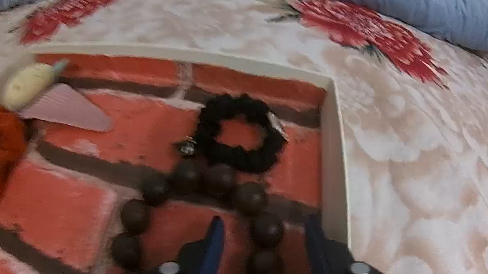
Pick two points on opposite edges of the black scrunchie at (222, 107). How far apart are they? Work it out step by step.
Real size ~ 5.9 cm
Edge pixels: (198, 120), (284, 143)
Apparent size = sqrt((284 - 198)**2 + (143 - 120)**2) = 89 px
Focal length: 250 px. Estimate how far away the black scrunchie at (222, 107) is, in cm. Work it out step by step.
Depth = focal length * real size / apparent size = 250 * 5.9 / 89 = 16.6 cm
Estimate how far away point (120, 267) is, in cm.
11.1
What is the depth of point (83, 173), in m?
0.138
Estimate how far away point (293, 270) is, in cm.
12.6
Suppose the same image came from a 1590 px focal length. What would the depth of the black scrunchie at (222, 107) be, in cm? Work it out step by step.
Depth = focal length * real size / apparent size = 1590 * 5.9 / 89 = 105.4 cm
